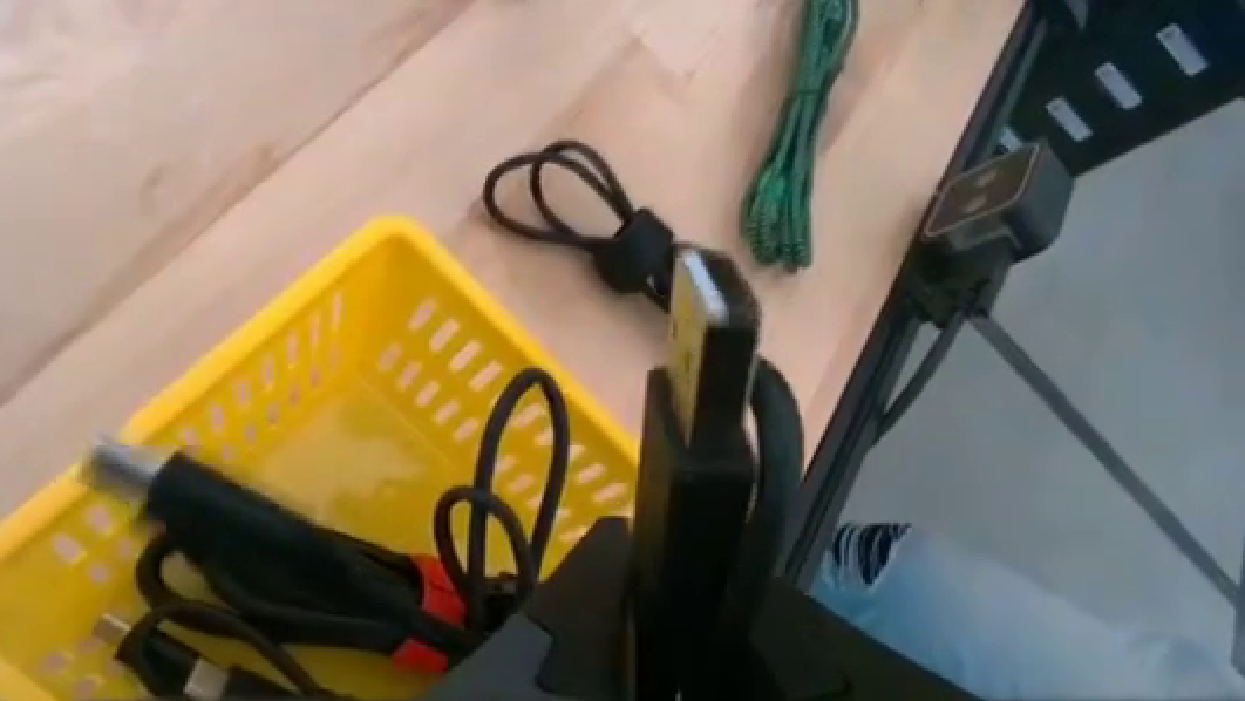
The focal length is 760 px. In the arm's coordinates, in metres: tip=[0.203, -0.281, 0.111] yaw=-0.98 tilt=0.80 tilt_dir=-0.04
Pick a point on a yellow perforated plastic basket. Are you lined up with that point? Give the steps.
Yellow perforated plastic basket: pixel (310, 369)
Spot straight below the gripper: (450, 587)
Offset right in the image ≈ -0.033 m
Offset up in the image ≈ 0.053 m
Image right, in the arm's axes = (cos(yaw), sin(yaw)) = (cos(-0.98), sin(-0.98)) = (0.557, -0.830)
Image up, in the arm's axes = (-sin(yaw), cos(yaw)) = (0.830, 0.557)
Move = offset right × image right + offset up × image up = -0.033 × (0.557, -0.830) + 0.053 × (0.830, 0.557) = (0.026, 0.057) m
New position = tip + move = (0.203, -0.281) + (0.026, 0.057) = (0.229, -0.224) m
Length of the move = √(0.026² + 0.057²) = 0.063 m
Lined up (within 0.02 m)? 0.063 ≥ 0.02, so no
